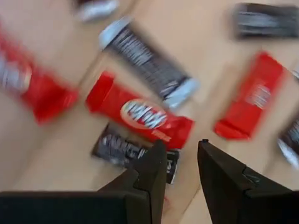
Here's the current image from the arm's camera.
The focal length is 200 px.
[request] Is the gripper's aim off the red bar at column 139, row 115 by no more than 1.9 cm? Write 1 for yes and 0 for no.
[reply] 0
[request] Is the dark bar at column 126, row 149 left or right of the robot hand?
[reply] The answer is left.
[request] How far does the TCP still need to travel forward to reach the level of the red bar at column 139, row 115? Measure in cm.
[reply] 6.0 cm ahead.
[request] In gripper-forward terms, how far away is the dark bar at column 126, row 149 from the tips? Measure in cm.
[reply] 5.1 cm forward.
